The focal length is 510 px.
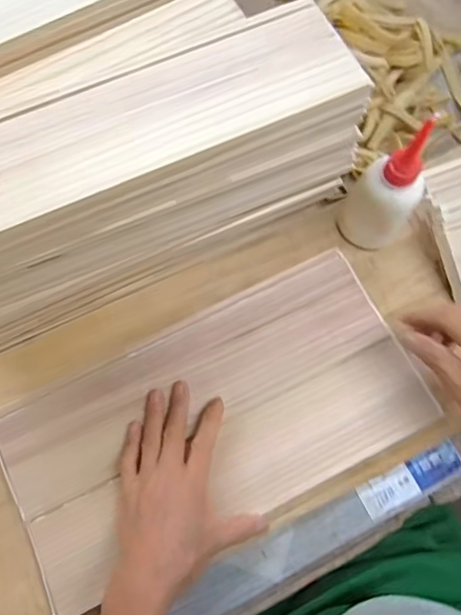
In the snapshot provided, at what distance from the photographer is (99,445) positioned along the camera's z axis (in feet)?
1.55

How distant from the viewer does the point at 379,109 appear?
0.55 meters

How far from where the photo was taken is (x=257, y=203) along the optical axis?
45.7 cm

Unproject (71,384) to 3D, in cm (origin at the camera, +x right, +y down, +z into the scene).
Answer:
(-15.3, 7.4, 48.2)

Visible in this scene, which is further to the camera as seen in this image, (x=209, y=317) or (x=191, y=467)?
(x=209, y=317)

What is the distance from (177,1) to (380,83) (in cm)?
22.9

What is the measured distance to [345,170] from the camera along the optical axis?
47.3 centimetres

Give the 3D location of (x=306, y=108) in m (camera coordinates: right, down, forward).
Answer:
(0.057, -0.150, 0.378)

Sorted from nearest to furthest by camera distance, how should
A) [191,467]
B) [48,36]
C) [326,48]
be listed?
[326,48] < [191,467] < [48,36]

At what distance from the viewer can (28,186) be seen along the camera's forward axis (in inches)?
13.60

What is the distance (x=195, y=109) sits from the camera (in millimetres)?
366

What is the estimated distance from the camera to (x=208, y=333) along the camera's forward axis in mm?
495

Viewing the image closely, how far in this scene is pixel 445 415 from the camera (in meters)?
0.49

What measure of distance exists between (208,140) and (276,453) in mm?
285

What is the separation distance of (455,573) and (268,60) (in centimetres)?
47.4

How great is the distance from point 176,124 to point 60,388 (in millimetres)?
269

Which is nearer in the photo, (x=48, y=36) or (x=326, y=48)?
(x=326, y=48)

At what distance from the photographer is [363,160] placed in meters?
0.54

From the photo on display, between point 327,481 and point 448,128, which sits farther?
point 448,128

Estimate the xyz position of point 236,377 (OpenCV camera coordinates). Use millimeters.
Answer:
(5, 67, 489)

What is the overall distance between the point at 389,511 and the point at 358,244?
0.26 metres

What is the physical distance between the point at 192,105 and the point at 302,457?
0.32 meters

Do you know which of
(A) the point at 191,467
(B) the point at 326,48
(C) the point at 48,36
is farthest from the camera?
(C) the point at 48,36
